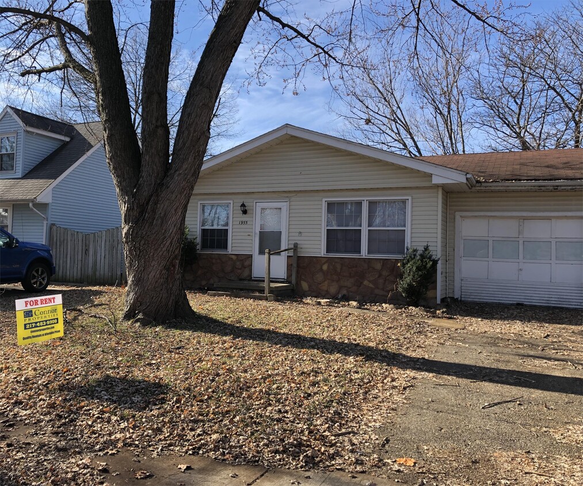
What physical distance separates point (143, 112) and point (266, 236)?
6.48 m

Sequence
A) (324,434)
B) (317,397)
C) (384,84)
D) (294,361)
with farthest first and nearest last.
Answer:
(384,84) > (294,361) > (317,397) > (324,434)

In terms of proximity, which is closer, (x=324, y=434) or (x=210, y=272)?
(x=324, y=434)

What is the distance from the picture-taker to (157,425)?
3.96 metres

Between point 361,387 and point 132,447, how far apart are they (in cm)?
252

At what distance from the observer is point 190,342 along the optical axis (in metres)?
6.53

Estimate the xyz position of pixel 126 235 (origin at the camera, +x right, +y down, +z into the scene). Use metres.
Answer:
(-2.53, -0.12, 7.34)

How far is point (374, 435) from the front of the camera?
13.2ft

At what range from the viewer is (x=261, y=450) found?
3617 millimetres

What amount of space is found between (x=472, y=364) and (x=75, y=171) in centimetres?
1643

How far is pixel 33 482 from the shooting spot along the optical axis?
3.10 metres

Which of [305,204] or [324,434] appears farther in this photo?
[305,204]

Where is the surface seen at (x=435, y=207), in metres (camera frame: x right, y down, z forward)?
(3.40, -0.84, 11.29)

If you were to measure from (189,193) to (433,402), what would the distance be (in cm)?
460

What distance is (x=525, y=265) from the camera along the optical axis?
11.9 metres

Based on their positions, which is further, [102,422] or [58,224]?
[58,224]

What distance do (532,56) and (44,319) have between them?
20031 mm

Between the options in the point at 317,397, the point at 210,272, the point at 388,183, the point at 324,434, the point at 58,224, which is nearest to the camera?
the point at 324,434

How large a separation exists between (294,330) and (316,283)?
485 cm

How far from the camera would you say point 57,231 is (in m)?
16.6

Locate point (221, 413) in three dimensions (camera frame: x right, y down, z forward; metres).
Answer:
(-0.62, 1.51, 4.23)

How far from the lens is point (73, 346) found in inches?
244

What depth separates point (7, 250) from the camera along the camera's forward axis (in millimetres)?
12000
